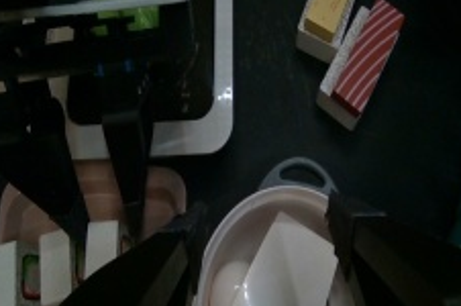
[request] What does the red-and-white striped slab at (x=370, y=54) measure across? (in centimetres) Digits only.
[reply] 2.8
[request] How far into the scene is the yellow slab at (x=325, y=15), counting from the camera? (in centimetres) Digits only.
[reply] 26.4
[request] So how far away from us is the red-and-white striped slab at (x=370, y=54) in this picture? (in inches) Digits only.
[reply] 10.3
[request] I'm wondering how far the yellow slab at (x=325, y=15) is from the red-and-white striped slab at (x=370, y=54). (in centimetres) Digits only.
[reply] 4.4
